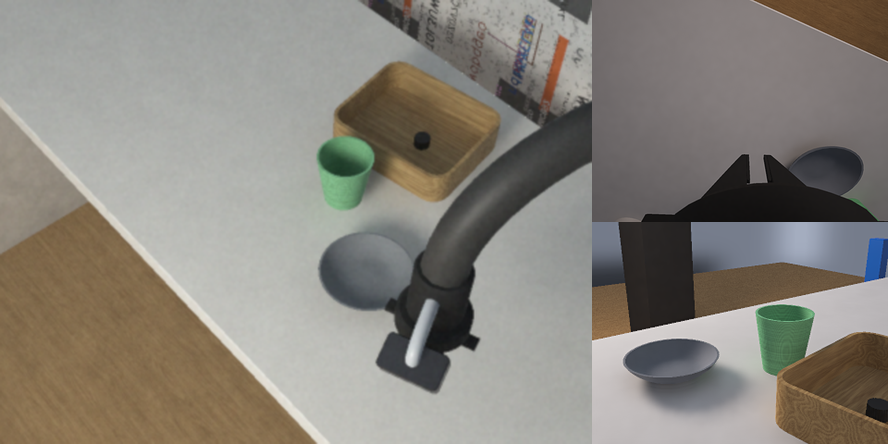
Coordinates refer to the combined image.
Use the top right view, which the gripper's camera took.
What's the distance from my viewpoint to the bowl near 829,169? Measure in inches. 10.2
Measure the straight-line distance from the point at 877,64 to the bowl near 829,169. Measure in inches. 7.4
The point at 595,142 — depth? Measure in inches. 9.8
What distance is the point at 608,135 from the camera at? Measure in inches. 9.5
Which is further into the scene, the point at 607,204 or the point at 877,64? point at 607,204
